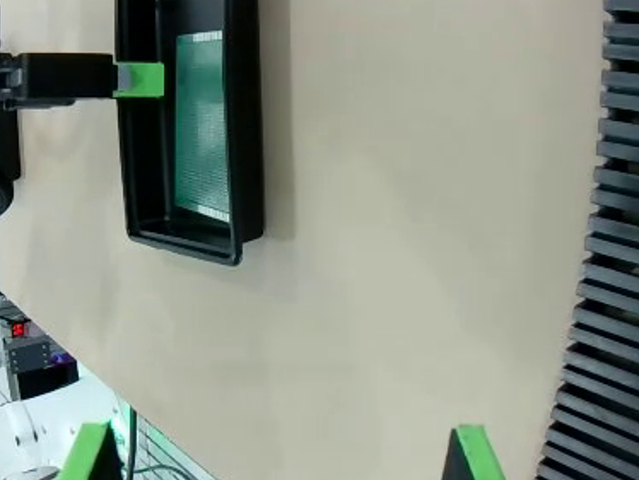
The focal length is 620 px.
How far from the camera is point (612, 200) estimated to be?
0.18 meters

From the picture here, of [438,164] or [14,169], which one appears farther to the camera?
[14,169]

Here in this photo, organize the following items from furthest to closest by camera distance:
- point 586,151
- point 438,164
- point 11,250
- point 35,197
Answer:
point 11,250 → point 35,197 → point 438,164 → point 586,151

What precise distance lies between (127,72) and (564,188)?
11.21 inches

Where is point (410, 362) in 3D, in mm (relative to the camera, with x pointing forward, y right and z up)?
(291, 45, -59)

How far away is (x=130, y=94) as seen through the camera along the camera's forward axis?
0.39 metres

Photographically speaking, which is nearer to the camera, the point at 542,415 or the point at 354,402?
the point at 542,415

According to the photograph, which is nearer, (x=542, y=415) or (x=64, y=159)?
(x=542, y=415)

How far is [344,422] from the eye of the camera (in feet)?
1.09

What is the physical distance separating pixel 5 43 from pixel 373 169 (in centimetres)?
66.8

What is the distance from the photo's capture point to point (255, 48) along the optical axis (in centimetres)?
33.6

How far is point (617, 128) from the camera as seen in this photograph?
18.0 centimetres

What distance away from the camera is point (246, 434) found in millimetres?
406

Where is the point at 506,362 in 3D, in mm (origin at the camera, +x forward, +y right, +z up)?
(251, 81, -52)

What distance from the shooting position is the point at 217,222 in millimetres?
393

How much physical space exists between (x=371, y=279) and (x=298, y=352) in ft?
0.26

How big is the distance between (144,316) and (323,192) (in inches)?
9.84

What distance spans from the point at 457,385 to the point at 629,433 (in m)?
0.10

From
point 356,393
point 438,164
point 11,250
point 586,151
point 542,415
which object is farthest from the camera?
point 11,250

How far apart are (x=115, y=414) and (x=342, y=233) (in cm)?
72.8

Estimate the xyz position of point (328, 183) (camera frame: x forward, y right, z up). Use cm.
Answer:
(31.6, 0.5, 2.9)

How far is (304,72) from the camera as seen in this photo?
12.48 inches

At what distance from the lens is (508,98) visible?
23.4 cm
